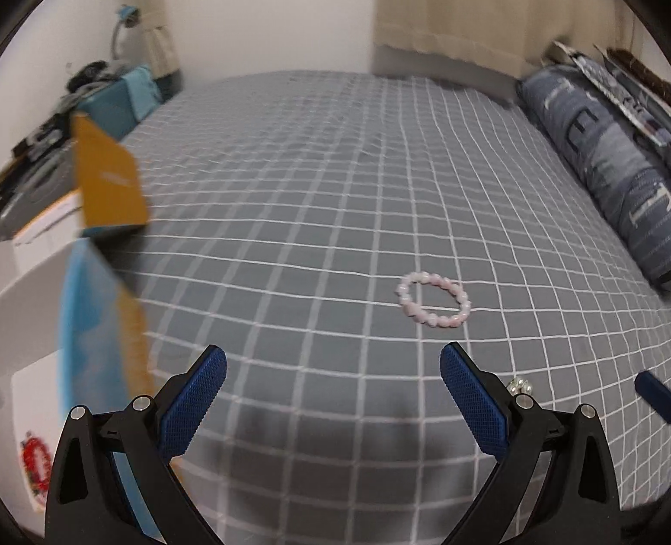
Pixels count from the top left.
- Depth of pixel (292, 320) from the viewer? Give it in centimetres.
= 24.2
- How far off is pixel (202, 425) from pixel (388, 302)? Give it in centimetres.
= 20.6
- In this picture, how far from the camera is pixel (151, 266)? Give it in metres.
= 0.281
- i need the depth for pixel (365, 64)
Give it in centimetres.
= 76.1
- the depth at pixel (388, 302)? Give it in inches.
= 10.1
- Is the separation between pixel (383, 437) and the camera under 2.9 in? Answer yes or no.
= No.
